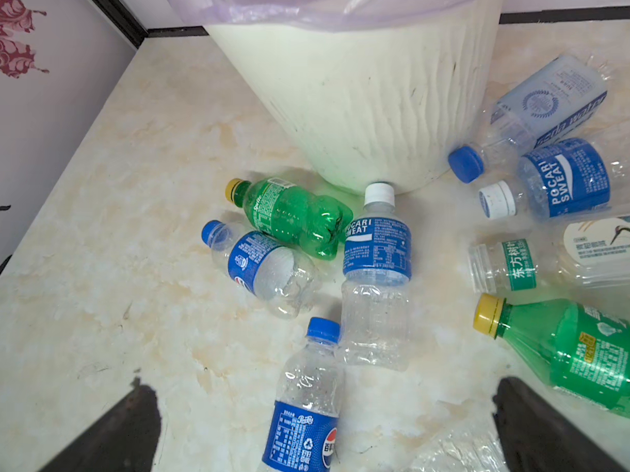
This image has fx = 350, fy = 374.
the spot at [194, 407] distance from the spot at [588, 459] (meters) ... 0.389
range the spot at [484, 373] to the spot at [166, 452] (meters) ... 0.320
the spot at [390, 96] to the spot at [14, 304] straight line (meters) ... 0.612
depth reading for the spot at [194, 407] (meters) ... 0.388
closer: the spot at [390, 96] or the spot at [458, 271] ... spot at [390, 96]
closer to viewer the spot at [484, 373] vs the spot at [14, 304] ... spot at [484, 373]
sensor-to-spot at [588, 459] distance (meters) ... 0.066
